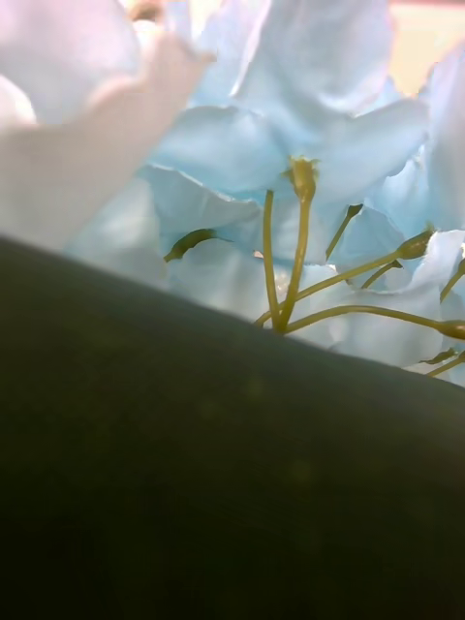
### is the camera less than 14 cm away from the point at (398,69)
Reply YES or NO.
NO

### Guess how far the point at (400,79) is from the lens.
29.7 cm

